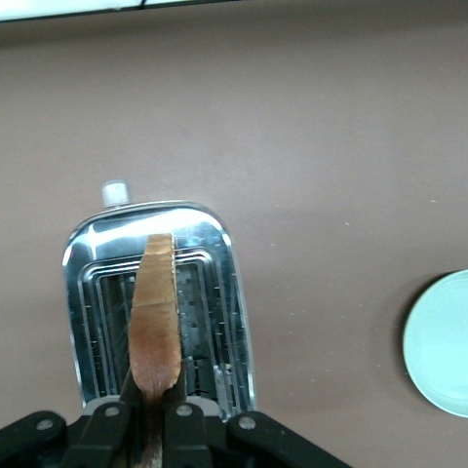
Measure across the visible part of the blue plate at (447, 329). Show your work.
Real size ≈ 17.7 cm
Edge pixels: (446, 277), (446, 410)
Size in the image = 410 - 277 = 133 px
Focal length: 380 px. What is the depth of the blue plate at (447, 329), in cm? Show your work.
Depth = focal length · real size / size in the image = 380 · 17.7 / 133 = 50.6 cm
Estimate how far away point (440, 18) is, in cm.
49.8
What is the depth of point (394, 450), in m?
0.516
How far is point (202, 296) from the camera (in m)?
0.330
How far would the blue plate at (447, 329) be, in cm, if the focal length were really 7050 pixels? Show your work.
Depth = focal length · real size / size in the image = 7050 · 17.7 / 133 = 938.2 cm
